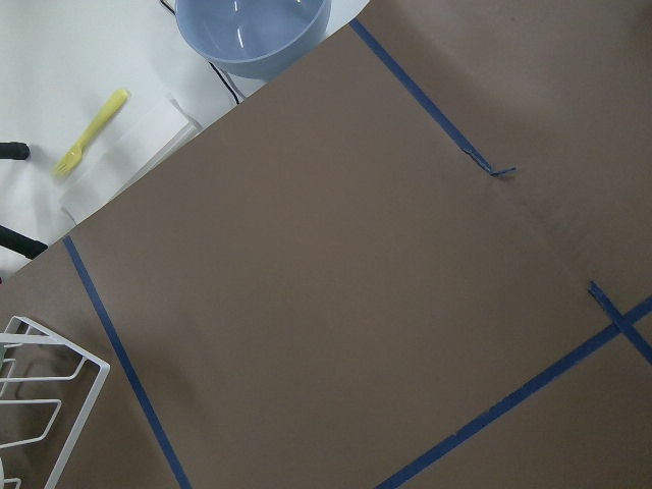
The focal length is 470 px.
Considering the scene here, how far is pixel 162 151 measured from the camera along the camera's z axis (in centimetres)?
64.8

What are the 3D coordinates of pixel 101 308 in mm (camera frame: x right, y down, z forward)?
(-239, 65, 504)

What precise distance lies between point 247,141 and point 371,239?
6.92 inches

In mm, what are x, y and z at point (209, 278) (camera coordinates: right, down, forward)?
(-120, 32, 484)

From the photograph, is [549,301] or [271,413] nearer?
[549,301]

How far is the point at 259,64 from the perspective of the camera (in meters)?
0.543

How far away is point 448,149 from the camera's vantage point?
18.02 inches

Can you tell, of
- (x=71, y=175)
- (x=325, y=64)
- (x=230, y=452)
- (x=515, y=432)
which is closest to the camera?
(x=515, y=432)

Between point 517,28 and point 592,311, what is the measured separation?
28.4 centimetres

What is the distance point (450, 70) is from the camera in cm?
47.6

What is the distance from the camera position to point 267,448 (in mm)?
432

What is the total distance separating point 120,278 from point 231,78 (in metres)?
0.324

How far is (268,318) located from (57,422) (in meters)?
0.247

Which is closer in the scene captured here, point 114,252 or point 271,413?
point 271,413

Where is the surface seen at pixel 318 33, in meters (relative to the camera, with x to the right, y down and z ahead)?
(-0.009, -0.245, 0.543)

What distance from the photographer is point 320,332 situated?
44.6 cm

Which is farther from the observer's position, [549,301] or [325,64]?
[325,64]

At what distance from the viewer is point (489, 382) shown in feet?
1.324

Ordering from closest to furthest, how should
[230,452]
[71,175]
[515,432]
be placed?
[515,432]
[230,452]
[71,175]

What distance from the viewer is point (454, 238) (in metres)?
0.437

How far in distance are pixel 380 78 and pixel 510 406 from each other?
33.7 centimetres

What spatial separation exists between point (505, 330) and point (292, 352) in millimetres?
192

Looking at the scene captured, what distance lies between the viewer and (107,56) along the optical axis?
2.331ft
